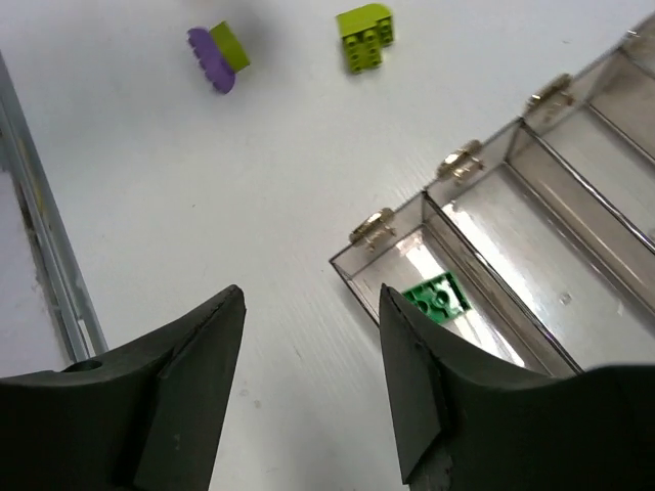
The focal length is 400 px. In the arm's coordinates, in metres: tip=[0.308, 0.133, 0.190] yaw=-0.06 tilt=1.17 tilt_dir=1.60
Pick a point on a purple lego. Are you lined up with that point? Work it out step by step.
Purple lego: pixel (219, 72)
Going straight down, the gripper lands at: (366, 331)
Error right in the picture ≈ -0.131 m
Error up in the picture ≈ 0.242 m
Picture right, in the arm's axes = (cos(yaw), sin(yaw)) = (cos(-0.06), sin(-0.06)) = (0.998, -0.060)
Picture up, in the arm's axes = (-sin(yaw), cos(yaw)) = (0.060, 0.998)
Move = error right × picture right + error up × picture up = -0.131 × (0.998, -0.060) + 0.242 × (0.060, 0.998) = (-0.116, 0.249) m
Goal = tip + move = (0.308, 0.133) + (-0.116, 0.249) = (0.192, 0.382) m
Length of the move = √((-0.116)² + 0.249²) = 0.275 m
Lined up (within 0.02 m)? 0.275 ≥ 0.02, so no
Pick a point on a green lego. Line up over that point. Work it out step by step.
Green lego: pixel (440, 299)
Going straight down, the gripper lands at: (366, 331)
Error right in the picture ≈ 0.057 m
Error up in the picture ≈ 0.020 m
Picture right, in the arm's axes = (cos(yaw), sin(yaw)) = (cos(-0.06), sin(-0.06)) = (0.998, -0.060)
Picture up, in the arm's axes = (-sin(yaw), cos(yaw)) = (0.060, 0.998)
Move = error right × picture right + error up × picture up = 0.057 × (0.998, -0.060) + 0.020 × (0.060, 0.998) = (0.058, 0.017) m
Goal = tip + move = (0.308, 0.133) + (0.058, 0.017) = (0.366, 0.150) m
Length of the move = √(0.058² + 0.017²) = 0.060 m
Lined up before moving (within 0.02 m)? 0.060 ≥ 0.02, so no
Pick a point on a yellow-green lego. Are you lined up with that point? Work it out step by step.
Yellow-green lego: pixel (230, 48)
Going straight down, the gripper lands at: (366, 331)
Error right in the picture ≈ -0.120 m
Error up in the picture ≈ 0.263 m
Picture right, in the arm's axes = (cos(yaw), sin(yaw)) = (cos(-0.06), sin(-0.06)) = (0.998, -0.060)
Picture up, in the arm's axes = (-sin(yaw), cos(yaw)) = (0.060, 0.998)
Move = error right × picture right + error up × picture up = -0.120 × (0.998, -0.060) + 0.263 × (0.060, 0.998) = (-0.104, 0.270) m
Goal = tip + move = (0.308, 0.133) + (-0.104, 0.270) = (0.204, 0.403) m
Length of the move = √((-0.104)² + 0.270²) = 0.289 m
Lined up (within 0.02 m)? 0.289 ≥ 0.02, so no
